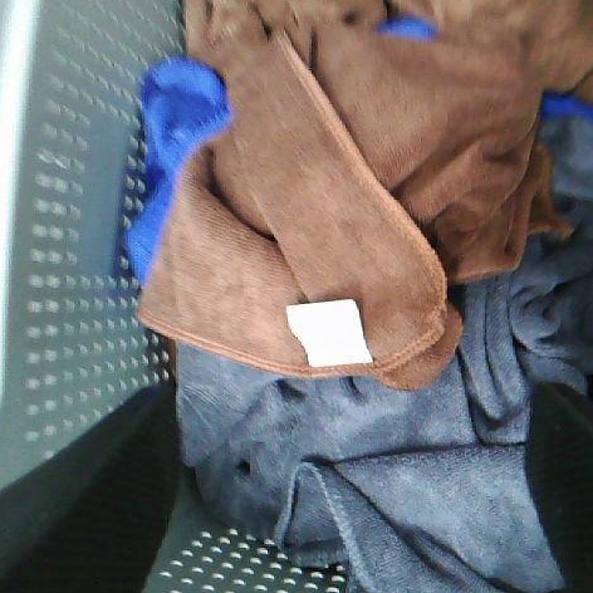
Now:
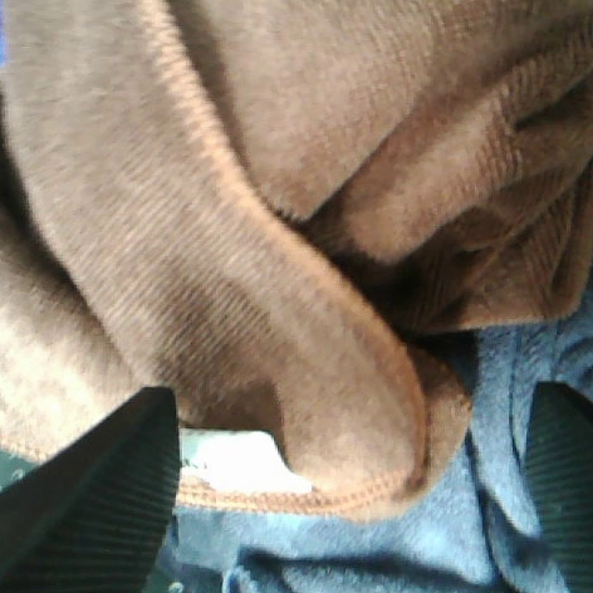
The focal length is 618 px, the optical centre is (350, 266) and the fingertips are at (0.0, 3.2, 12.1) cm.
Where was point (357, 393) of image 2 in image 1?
[406, 285]
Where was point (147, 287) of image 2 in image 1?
[307, 221]
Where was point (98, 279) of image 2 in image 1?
[282, 217]
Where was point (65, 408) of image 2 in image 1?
[239, 302]
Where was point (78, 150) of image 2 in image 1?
[279, 158]
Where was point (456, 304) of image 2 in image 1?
[455, 261]
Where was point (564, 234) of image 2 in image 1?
[510, 225]
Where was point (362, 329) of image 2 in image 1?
[414, 243]
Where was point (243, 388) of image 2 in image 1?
[344, 285]
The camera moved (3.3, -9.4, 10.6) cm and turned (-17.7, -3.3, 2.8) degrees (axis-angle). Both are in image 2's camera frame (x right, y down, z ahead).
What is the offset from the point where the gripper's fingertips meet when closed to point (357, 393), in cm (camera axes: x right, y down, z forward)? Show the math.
In image 1: (406, 285)
Lens distortion: small
Corrected for the turn = (406, 285) rotated by (17.7, 3.3, -2.8) degrees = (441, 85)
Parallax in y = 85 - 393 = -308 px
Pixels from centre = 85 - 266 = -181 px
Depth = (focal length * move down - pixels from centre * move ahead) / parallax = (618 * (-9.4) - (-181) * 10.6) / (-308) = (-5809.2 - (-1918.6)) / (-308) = -3890.6 / (-308) = 12.6 cm
Right of the camera = (x - centre x) * depth / focal length = (357 - 350) * 12.6 / 618 = 0.1 cm
Down from the camera = (y - centre y) * depth / focal length = (393 - 266) * 12.6 / 618 = 2.6 cm
Offset = (right, down, depth) - fingertips = (0.1, 2.6, 12.6) - (0.0, 3.2, 12.1) = (0.1, -0.6, 0.5) cm
Is that point where the fingertips would close? maybe
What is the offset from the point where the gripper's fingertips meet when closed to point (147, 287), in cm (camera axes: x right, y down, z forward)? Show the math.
In image 1: (307, 221)
Lens distortion: small
Corrected for the turn = (307, 221) rotated by (17.7, 3.3, -2.8) degrees = (334, 20)
Parallax in y = 20 - 287 = -267 px
Pixels from centre = 20 - 266 = -246 px
Depth = (focal length * move down - pixels from centre * move ahead) / parallax = (618 * (-9.4) - (-246) * 10.6) / (-267) = (-5809.2 - (-2607.6)) / (-267) = -3201.6 / (-267) = 12.0 cm
Right of the camera = (x - centre x) * depth / focal length = (147 - 350) * 12.0 / 618 = -3.9 cm
Down from the camera = (y - centre y) * depth / focal length = (287 - 266) * 12.0 / 618 = 0.4 cm
Offset = (right, down, depth) - fingertips = (-3.9, 0.4, 12.0) - (0.0, 3.2, 12.1) = (-3.9, -2.8, -0.1) cm
Is that point where the fingertips would close? no
